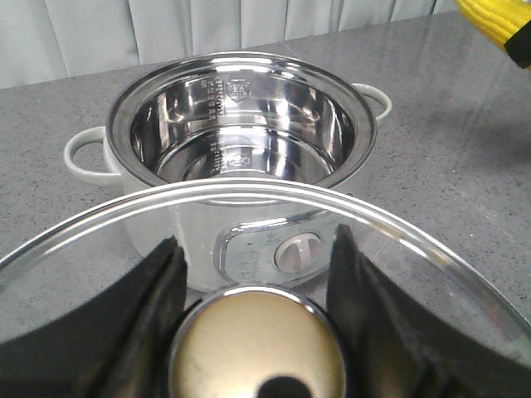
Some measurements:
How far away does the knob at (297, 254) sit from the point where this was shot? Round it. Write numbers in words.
thirty-one centimetres

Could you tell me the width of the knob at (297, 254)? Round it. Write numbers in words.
four centimetres

